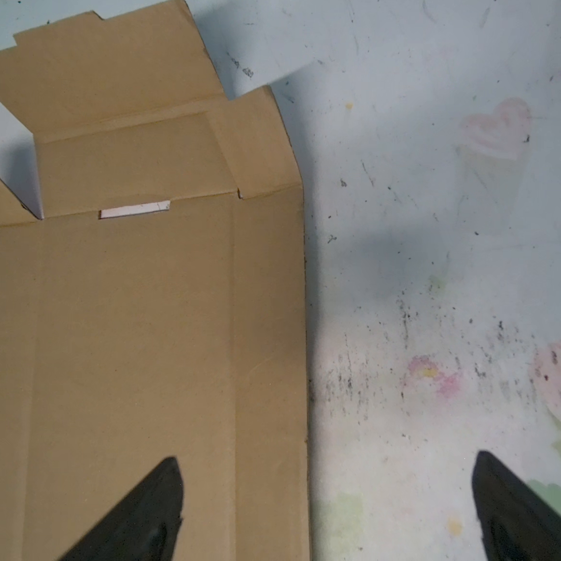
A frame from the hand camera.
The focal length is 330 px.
Gripper's trailing side when heading for the pink heart at (x=499, y=132), camera view: right or left? Answer: left
From the camera's perspective, should a hand pushing the pink heart at (x=499, y=132) sideways away from the gripper start on its right or left side? Answer: left
